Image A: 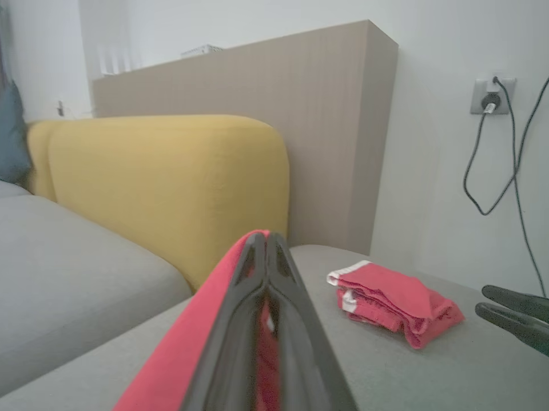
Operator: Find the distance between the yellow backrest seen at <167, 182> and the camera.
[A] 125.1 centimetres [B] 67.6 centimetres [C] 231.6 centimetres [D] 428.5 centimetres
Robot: B
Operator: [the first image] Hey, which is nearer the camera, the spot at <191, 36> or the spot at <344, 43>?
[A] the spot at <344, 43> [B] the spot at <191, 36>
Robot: A
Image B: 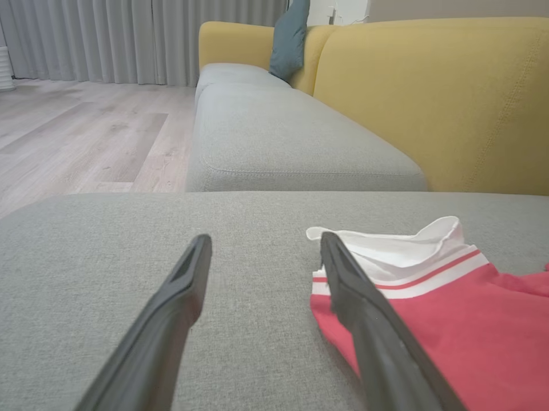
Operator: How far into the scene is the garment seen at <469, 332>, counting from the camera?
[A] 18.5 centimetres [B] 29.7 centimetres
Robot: A
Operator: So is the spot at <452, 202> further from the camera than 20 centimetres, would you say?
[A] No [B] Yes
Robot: B
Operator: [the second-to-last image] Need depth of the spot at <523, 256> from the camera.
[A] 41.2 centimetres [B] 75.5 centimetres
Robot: B
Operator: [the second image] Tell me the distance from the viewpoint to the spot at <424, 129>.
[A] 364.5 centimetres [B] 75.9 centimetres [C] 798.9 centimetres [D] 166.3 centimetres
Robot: B
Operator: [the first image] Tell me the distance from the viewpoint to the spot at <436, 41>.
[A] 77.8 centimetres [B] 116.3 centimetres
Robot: A
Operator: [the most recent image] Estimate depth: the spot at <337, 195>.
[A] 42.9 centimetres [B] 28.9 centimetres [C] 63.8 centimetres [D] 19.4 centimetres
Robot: A
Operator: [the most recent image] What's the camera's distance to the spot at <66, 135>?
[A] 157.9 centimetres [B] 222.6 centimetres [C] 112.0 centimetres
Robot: A
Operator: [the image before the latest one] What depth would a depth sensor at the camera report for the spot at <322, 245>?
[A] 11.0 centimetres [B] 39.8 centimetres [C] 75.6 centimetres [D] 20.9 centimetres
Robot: C
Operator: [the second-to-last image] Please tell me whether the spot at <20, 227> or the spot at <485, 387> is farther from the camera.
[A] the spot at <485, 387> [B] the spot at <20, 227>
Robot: B
